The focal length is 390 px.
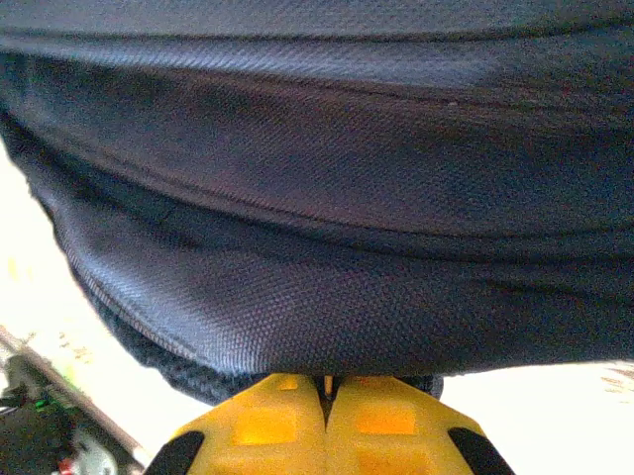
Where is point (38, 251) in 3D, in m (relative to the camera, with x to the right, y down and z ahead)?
(-0.246, 0.013, 0.334)

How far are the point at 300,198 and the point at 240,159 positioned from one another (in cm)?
2.0

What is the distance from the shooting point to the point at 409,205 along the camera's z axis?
0.282ft

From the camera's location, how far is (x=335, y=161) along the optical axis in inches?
3.50

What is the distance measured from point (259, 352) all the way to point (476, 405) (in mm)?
93

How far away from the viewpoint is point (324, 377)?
0.267 feet

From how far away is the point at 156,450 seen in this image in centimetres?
25.3

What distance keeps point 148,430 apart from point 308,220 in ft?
0.786

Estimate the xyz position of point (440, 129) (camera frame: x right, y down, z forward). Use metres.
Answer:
(0.025, -0.023, 0.080)

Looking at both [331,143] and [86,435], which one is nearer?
[331,143]

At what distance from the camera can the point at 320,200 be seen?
91 millimetres

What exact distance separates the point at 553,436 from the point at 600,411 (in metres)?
0.017

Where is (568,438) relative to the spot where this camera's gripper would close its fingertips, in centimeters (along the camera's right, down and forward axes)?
(7.7, 2.8, 2.7)

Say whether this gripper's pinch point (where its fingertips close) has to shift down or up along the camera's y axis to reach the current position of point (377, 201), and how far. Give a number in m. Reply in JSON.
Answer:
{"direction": "up", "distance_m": 0.044}

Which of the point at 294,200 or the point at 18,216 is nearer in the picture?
the point at 294,200

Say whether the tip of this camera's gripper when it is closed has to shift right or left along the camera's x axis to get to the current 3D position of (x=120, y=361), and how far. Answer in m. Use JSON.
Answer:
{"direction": "left", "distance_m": 0.142}

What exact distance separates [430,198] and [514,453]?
102 mm

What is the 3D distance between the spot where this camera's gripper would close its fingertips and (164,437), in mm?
205

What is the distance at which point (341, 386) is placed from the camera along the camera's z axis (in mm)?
78

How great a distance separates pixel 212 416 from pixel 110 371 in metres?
0.259

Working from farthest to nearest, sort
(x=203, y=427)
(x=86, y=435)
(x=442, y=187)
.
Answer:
1. (x=86, y=435)
2. (x=442, y=187)
3. (x=203, y=427)

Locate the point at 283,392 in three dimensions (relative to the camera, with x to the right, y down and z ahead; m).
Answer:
(-0.007, 0.031, 0.076)

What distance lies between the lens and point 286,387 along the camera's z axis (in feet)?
0.255

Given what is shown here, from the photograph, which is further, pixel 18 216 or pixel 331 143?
pixel 18 216

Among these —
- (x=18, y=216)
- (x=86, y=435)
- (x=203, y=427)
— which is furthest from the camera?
(x=18, y=216)

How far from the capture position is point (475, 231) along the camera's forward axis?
0.275 ft

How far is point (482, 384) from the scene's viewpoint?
13.3cm
